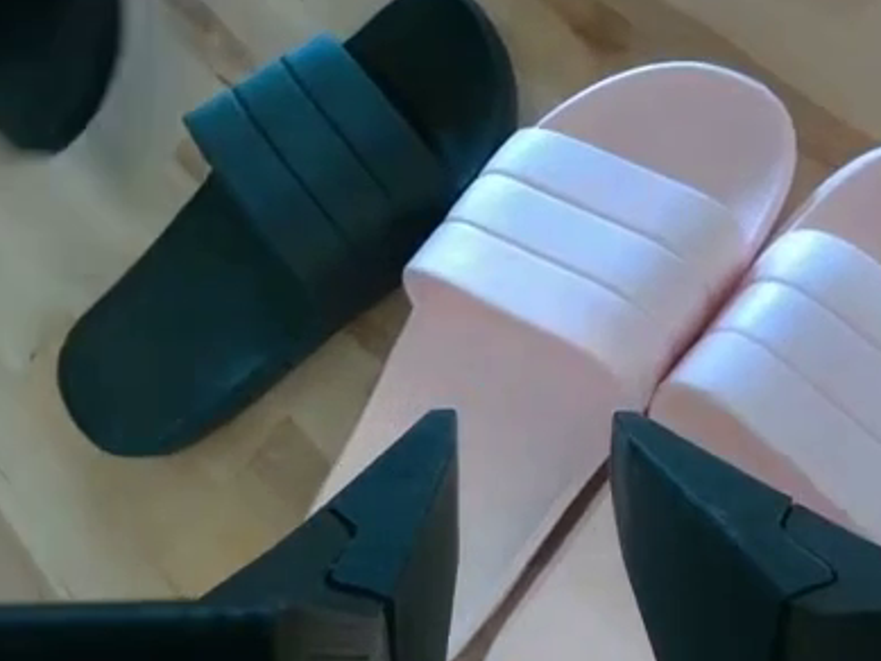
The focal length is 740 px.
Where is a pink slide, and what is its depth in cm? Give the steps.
Position in the image: (587, 252)
Endpoints: (429, 240), (647, 399)
Span in pixels = sqrt((647 - 429)^2 + (399 - 240)^2) = 270 px
Actual span: about 9.0 cm
Distance = focal length * actual span / span in pixels = 740 * 9.0 / 270 = 24.7 cm
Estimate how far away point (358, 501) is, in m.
0.07
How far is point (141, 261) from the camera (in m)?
0.32
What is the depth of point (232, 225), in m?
0.31
